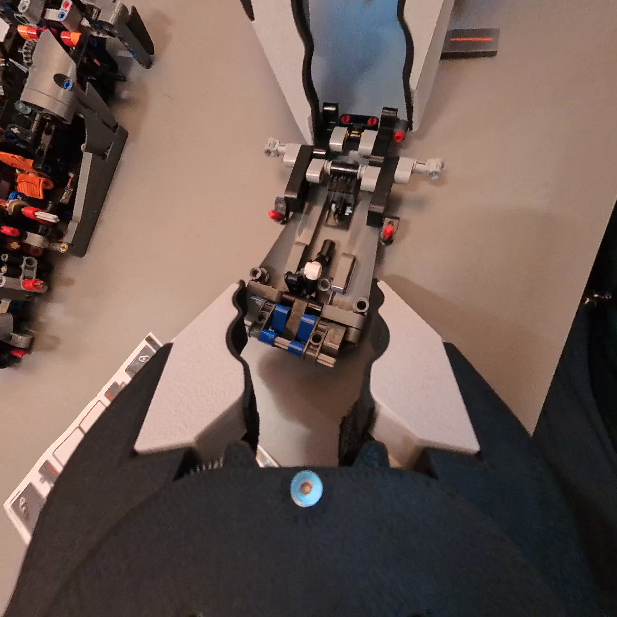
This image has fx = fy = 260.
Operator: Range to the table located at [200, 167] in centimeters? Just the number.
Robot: 18.5
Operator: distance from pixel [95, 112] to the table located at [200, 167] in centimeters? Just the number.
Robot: 7.4
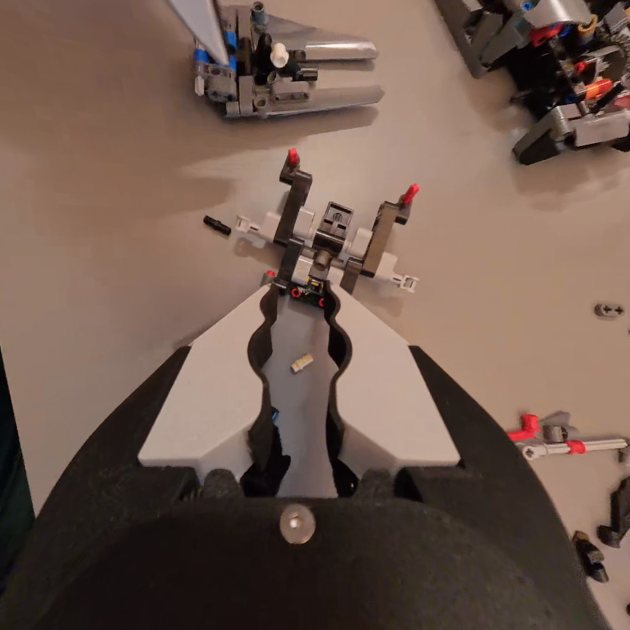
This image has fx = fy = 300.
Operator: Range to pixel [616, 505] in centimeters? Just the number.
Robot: 17.6
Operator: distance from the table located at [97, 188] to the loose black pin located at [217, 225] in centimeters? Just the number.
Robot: 7.4
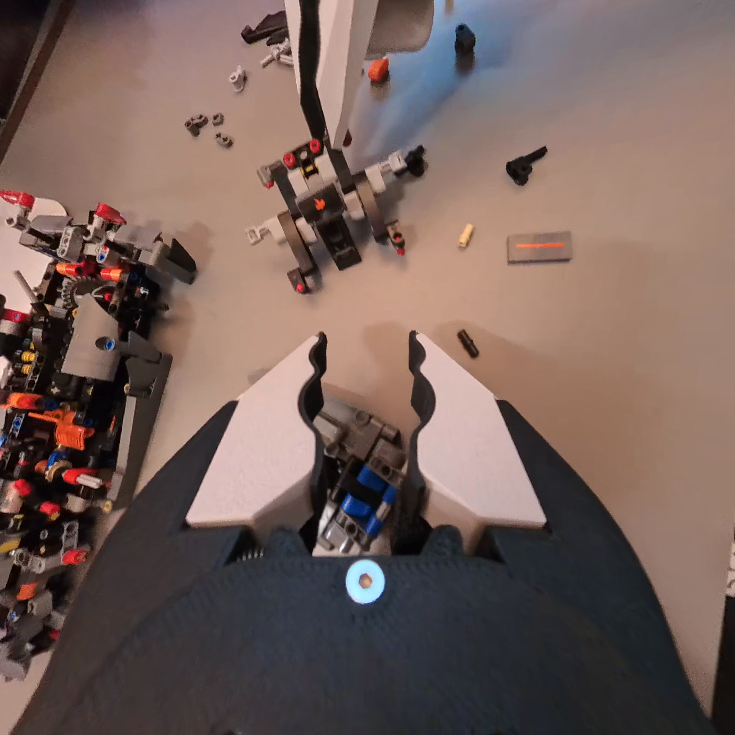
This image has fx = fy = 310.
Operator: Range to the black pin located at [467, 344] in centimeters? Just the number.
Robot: 17.0
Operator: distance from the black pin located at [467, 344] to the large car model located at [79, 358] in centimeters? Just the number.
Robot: 21.5
